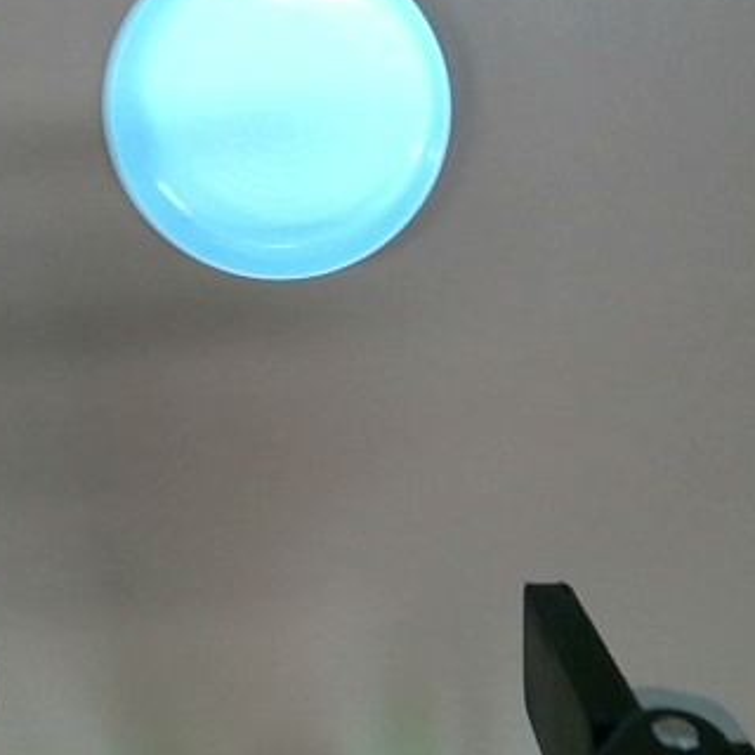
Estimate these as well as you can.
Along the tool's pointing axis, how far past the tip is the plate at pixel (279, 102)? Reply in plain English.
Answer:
The axial distance from the jaws to the plate is 35.6 centimetres.
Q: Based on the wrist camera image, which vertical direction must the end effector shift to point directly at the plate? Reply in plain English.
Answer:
As shown by the wrist cam, the gripper reaches the plate in aim by moving up.
